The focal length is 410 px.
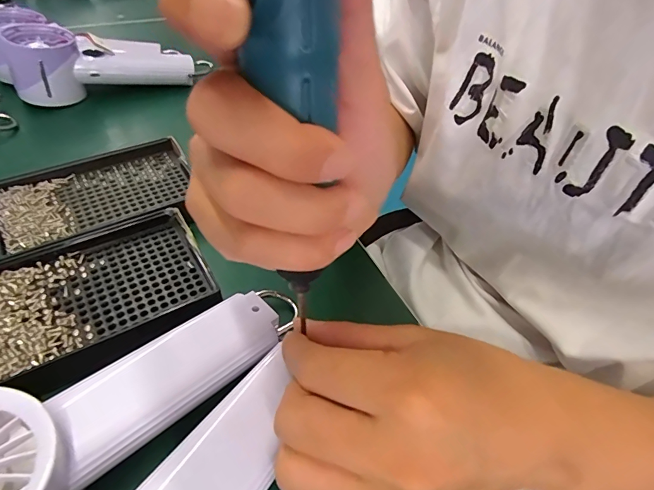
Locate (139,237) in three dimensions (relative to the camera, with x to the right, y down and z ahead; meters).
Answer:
(-0.133, -0.005, 0.291)

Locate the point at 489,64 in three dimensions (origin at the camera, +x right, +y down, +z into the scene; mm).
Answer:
(98, -109, 245)

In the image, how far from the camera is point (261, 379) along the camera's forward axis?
0.202m

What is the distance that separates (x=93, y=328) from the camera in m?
0.239

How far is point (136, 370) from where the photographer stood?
19.9cm

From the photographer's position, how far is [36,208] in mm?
302

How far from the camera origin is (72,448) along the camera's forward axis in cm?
17.0

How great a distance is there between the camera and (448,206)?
1.030ft

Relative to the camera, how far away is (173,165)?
0.352m

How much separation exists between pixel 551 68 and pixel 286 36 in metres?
0.161

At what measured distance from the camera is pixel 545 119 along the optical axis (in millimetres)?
223

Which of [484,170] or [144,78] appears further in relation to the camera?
[144,78]

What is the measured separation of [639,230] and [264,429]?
224mm

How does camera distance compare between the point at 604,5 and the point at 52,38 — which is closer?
the point at 604,5

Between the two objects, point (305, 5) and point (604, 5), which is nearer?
point (305, 5)

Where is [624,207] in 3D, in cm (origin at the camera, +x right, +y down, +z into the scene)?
(15.9, -2.0, 21.5)

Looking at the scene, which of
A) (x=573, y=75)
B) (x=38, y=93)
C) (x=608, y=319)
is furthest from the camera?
(x=38, y=93)

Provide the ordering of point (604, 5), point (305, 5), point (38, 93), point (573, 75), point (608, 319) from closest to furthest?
point (305, 5) → point (604, 5) → point (573, 75) → point (608, 319) → point (38, 93)

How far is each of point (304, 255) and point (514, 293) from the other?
0.222 meters

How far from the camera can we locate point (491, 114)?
255 millimetres

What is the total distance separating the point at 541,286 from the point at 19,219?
1.232 feet

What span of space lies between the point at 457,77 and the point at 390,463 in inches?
9.11

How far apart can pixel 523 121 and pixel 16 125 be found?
1.491 ft
